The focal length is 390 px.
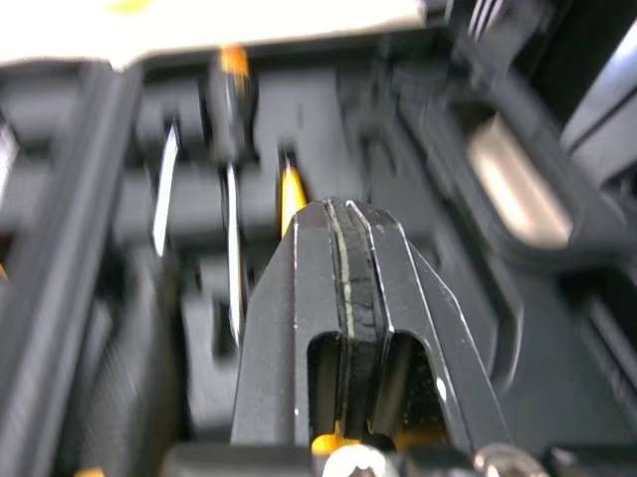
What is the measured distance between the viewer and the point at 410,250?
0.229 feet

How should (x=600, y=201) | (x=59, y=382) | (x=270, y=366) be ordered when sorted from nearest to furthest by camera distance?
(x=270, y=366), (x=59, y=382), (x=600, y=201)

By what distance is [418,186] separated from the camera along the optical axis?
0.567 ft

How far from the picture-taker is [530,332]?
132mm

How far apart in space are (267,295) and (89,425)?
0.081 m

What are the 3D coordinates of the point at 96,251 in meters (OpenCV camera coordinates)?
(-0.089, 0.005, 0.154)

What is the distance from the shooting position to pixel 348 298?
2.44 inches

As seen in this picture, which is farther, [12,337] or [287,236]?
[12,337]

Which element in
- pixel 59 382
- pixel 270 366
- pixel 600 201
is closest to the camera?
pixel 270 366

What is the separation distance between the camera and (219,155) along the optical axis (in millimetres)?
188

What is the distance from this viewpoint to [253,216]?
16.8cm

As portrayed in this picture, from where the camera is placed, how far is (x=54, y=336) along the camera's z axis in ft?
0.406

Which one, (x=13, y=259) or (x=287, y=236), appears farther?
(x=13, y=259)

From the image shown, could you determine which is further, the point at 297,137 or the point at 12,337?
the point at 297,137

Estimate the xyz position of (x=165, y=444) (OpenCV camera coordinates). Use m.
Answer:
(-0.042, 0.057, 0.107)

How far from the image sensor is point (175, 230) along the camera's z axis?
0.157m

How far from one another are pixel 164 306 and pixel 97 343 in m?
0.023

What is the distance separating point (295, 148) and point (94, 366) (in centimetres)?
12.5

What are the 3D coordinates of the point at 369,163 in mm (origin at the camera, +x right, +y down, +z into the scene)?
(24, -36, 186)

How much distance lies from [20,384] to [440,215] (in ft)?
0.516

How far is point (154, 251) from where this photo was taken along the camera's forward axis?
5.83 inches

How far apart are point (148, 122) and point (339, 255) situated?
17.8 centimetres

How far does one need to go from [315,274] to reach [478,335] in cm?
9.2
